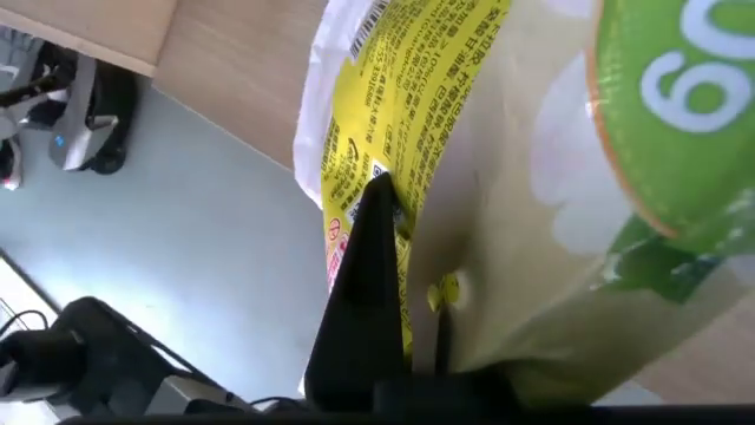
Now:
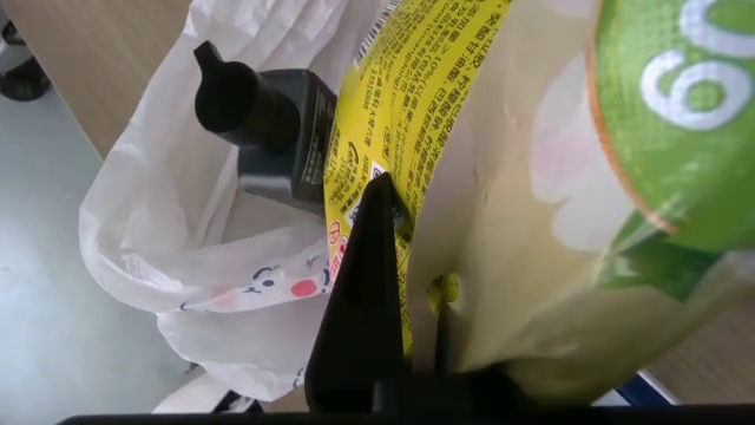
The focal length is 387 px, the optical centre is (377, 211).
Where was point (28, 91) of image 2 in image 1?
[114, 164]
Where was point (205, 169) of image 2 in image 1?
hidden
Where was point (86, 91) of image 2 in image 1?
[251, 120]
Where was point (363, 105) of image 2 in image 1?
moved
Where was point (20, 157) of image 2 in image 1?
[125, 217]
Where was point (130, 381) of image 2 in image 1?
[275, 356]
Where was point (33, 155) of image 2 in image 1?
[134, 212]
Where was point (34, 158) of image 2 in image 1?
[136, 214]
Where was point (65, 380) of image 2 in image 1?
[226, 371]
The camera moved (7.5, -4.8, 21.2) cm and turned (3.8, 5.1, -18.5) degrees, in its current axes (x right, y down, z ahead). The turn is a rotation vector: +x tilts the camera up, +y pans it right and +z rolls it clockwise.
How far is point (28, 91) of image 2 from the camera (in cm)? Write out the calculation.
In image 1: (114, 164)
Lens distortion: small
With the camera's turn undone = (114, 164) rotated by (-3.8, -5.1, 18.5) degrees = (92, 97)
Disparity in x = 92 - 28 = 64 px
Pixels from centre = 92 - 377 = -285 px
Depth = (focal length * move right - pixels from centre * move ahead) / disparity = (387 * 7.5 - (-285) * 21.2) / 64 = (2902.5 - (-6042)) / 64 = 8944.5 / 64 = 139.8 cm
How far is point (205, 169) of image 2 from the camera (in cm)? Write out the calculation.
In image 1: hidden, so can't triangulate
Depth by eye ≈ 27.9 cm
